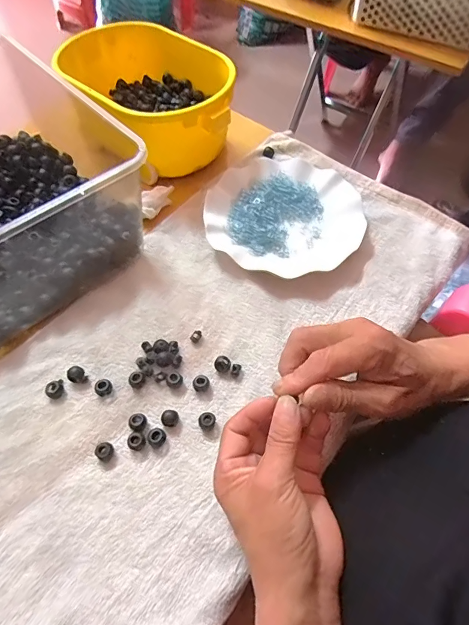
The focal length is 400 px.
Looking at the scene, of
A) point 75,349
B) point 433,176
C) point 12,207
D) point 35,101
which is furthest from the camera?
point 433,176

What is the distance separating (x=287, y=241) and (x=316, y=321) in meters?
0.109

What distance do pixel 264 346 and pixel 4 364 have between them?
0.831ft

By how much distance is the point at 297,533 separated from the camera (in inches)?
9.71

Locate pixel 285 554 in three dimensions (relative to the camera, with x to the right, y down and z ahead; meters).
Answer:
(0.031, 0.147, 0.242)

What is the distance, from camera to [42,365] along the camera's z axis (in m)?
0.389

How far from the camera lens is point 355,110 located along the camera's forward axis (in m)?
1.404

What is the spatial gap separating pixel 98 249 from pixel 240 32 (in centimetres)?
177.0

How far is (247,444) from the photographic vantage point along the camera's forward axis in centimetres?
30.4

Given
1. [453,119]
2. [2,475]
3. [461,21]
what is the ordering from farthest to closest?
[453,119]
[461,21]
[2,475]

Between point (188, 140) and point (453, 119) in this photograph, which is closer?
point (188, 140)

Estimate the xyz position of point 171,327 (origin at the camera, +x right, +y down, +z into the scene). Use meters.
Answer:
(-0.065, 0.016, 0.410)

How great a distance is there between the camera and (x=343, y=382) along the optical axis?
29.1 centimetres

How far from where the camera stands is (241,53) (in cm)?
178.4

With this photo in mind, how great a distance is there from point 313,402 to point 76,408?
0.218 meters

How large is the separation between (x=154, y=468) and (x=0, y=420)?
148mm

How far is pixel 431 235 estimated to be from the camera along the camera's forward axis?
1.559ft

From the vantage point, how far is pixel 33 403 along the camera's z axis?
0.369m

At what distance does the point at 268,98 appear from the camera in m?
1.943

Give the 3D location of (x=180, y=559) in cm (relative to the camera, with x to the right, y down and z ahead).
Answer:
(-4.1, 18.8, 30.5)

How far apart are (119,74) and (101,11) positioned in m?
1.239

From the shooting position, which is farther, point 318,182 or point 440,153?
point 440,153
